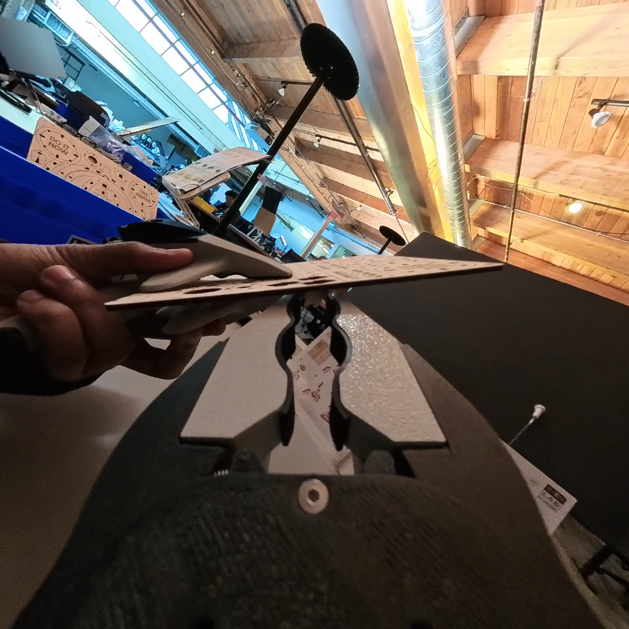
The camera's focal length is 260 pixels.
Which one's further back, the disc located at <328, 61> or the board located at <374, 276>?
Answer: the disc
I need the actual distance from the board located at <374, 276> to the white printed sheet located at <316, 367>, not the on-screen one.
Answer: 0.3 m
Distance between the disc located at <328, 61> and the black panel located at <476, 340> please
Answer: 1.8 m
